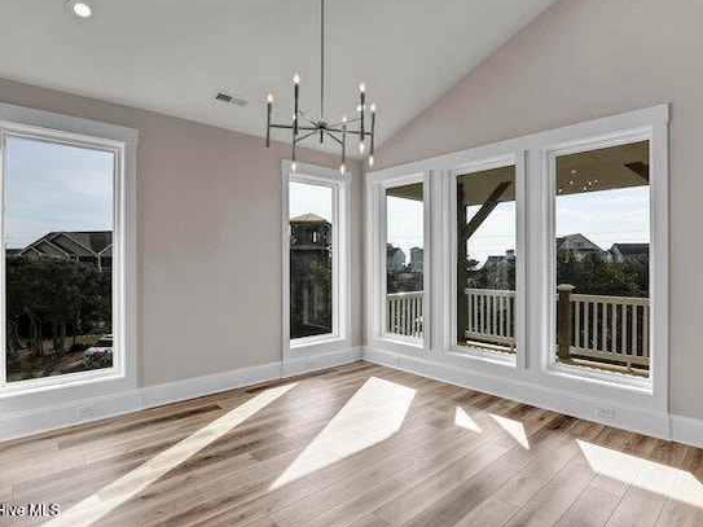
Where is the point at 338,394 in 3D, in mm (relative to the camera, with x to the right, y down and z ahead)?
(-129, 1306, 4175)

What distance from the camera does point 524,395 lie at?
392 centimetres

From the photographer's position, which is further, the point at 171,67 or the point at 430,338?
the point at 430,338

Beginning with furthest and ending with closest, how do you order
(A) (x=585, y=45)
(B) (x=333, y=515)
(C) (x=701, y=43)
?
1. (A) (x=585, y=45)
2. (C) (x=701, y=43)
3. (B) (x=333, y=515)

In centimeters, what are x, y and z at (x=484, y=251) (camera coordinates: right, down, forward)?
(143, -13, 447)

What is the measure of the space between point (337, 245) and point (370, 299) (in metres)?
0.85

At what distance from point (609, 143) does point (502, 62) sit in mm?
1289

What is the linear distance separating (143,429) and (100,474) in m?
0.69

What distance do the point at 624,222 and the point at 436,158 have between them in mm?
1934

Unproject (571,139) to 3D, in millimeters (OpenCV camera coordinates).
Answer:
(1893, -1069, 3566)

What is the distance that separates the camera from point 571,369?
375 centimetres

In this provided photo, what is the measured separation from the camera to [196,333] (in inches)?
163

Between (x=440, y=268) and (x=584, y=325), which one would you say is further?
(x=440, y=268)

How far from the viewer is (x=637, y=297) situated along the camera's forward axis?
11.4 ft

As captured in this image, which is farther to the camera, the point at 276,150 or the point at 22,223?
the point at 276,150

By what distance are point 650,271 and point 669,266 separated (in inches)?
6.0

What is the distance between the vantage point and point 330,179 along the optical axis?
5231 mm

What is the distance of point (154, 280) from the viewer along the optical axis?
152 inches

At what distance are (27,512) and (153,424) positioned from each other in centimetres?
117

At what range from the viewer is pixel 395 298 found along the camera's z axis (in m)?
5.46

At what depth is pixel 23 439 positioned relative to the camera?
316cm

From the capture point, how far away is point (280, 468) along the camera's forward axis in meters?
2.74

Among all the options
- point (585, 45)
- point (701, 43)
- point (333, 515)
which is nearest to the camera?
point (333, 515)
